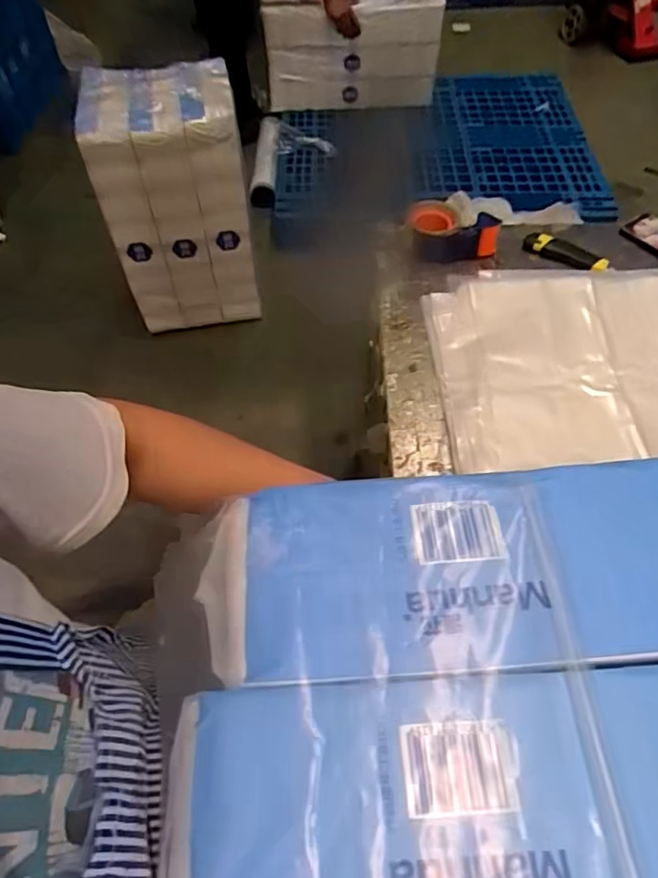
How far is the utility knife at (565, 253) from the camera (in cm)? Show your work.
Opposite edges: (524, 238), (608, 268)
Real size across the line of sight ~ 15.3 cm
Size in the image = sqrt((608 - 524)**2 + (268 - 238)**2) = 89 px
Focal length ~ 560 px
Depth = focal length * real size / size in the image = 560 * 15.3 / 89 = 96.3 cm
